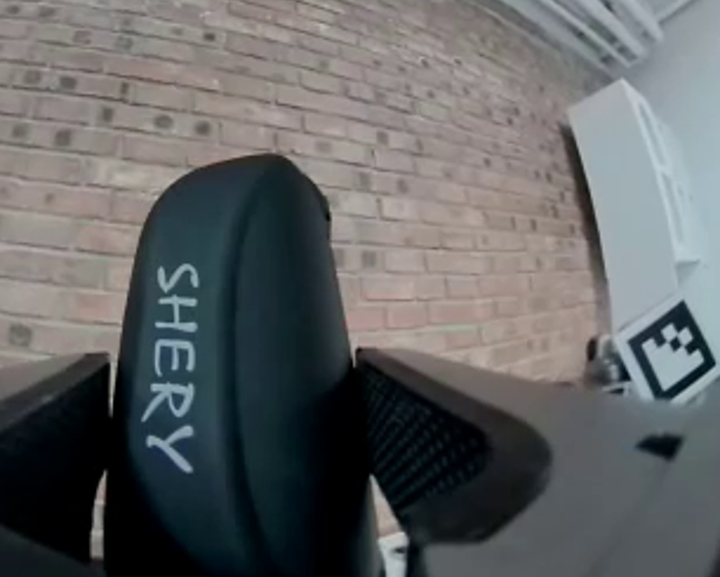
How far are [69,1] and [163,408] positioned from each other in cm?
86.6

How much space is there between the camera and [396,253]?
0.816 m

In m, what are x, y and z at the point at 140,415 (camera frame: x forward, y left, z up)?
(0.087, 0.056, -0.039)

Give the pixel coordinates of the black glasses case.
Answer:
[238, 418]

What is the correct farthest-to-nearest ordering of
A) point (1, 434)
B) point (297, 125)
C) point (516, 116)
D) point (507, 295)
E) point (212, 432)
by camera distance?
1. point (516, 116)
2. point (507, 295)
3. point (297, 125)
4. point (212, 432)
5. point (1, 434)

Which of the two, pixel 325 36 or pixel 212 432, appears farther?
pixel 325 36

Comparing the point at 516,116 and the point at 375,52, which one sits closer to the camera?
the point at 375,52

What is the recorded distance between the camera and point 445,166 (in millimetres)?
938

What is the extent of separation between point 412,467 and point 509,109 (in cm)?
134.9

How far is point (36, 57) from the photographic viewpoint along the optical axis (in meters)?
0.376

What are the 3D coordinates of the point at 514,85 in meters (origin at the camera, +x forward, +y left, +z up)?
(1.223, -0.624, 0.697)

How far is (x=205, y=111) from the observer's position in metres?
0.581

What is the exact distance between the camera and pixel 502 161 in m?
1.090

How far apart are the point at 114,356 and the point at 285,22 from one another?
2.745ft

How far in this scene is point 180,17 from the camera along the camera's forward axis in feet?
1.787

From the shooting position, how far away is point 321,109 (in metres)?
0.733

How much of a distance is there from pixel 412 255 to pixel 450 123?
427 millimetres

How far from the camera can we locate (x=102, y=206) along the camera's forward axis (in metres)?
0.474
